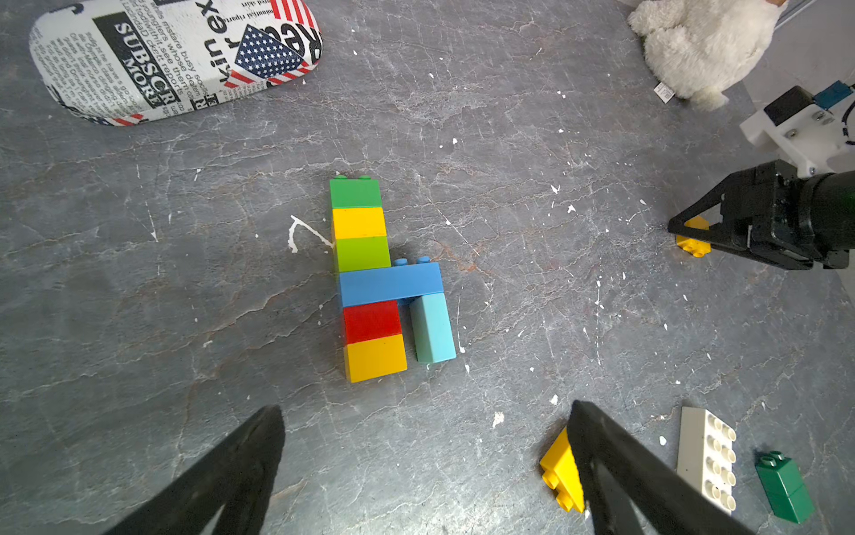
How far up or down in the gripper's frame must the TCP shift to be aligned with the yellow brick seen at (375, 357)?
Go 35 millimetres down.

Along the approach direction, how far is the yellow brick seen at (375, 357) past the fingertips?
That'd be 63 millimetres.

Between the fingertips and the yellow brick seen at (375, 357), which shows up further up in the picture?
The yellow brick seen at (375, 357) is further up in the picture.

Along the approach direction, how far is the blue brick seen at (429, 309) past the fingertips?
That'd be 89 millimetres.

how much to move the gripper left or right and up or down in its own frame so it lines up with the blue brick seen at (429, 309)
Move 1 millimetre right and 23 millimetres down.

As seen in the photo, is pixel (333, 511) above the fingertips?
No.

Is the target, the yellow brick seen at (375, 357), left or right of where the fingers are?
For the yellow brick seen at (375, 357), it's left.

